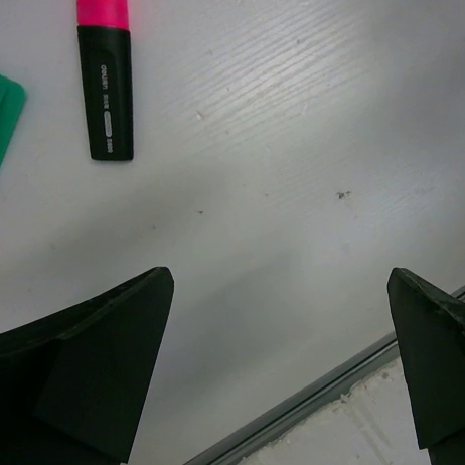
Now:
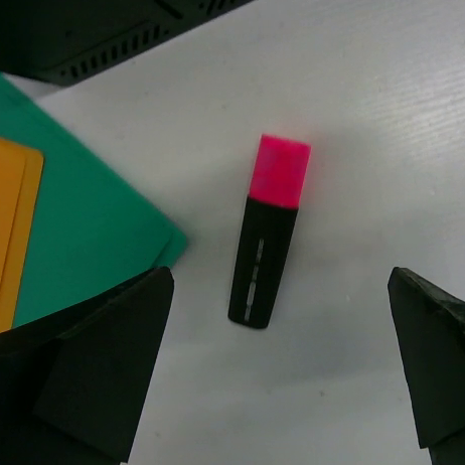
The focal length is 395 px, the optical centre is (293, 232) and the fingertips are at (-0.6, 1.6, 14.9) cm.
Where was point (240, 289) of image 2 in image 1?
[95, 123]
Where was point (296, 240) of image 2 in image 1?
[137, 62]
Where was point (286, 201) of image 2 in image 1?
[116, 21]
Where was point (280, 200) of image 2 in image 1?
[109, 21]
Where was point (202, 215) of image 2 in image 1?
[35, 63]
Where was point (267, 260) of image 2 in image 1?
[114, 85]
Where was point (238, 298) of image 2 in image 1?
[95, 132]
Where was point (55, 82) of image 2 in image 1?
out of view
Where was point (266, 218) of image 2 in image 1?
[101, 43]
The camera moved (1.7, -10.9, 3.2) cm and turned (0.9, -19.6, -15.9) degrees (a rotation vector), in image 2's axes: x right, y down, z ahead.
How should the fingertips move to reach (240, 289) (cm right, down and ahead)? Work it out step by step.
Match in image 1: (95, 123)
Lens distortion: small
With the camera's turn undone = (95, 123) rotated by (-0.9, 19.6, 15.9) degrees = (275, 111)
Shift in y = 111 − 289 = -178 px
Pixels from centre = 111 − 232 = -121 px
Depth = (focal length × move down − pixels from centre × move ahead) ÷ shift = (395 × (-10.9) − (-121) × 3.2) ÷ (-178) = (-4305.5 − (-387.2)) ÷ (-178) = -3918.3 ÷ (-178) = 22.0 cm
Right of the camera = (x − centre x) × depth ÷ focal length = (240 − 293) × 22.0 ÷ 395 = -3.0 cm
Down from the camera = (y − centre y) × depth ÷ focal length = (289 − 232) × 22.0 ÷ 395 = 3.2 cm
Offset = (right, down, depth) − fingertips = (-3.0, 3.2, 22.0) − (-0.6, 1.6, 14.9) = (-2.4, 1.6, 7.1) cm
Would closing now pinch that exact spot? no
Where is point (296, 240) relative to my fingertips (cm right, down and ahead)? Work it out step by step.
Match in image 1: (137, 62)
Lens distortion: small
With the camera's turn undone = (137, 62) rotated by (-0.9, 19.6, 15.9) degrees = (326, 62)
Shift in y = 62 − 240 = -178 px
Pixels from centre = 62 − 232 = -170 px
Depth = (focal length × move down − pixels from centre × move ahead) ÷ shift = (395 × (-10.9) − (-170) × 3.2) ÷ (-178) = (-4305.5 − (-544)) ÷ (-178) = -3761.5 ÷ (-178) = 21.1 cm
Right of the camera = (x − centre x) × depth ÷ focal length = (296 − 293) × 21.1 ÷ 395 = 0.2 cm
Down from the camera = (y − centre y) × depth ÷ focal length = (240 − 232) × 21.1 ÷ 395 = 0.4 cm
Offset = (right, down, depth) − fingertips = (0.2, 0.4, 21.1) − (-0.6, 1.6, 14.9) = (0.8, -1.2, 6.2) cm
Would closing now pinch that exact spot? no
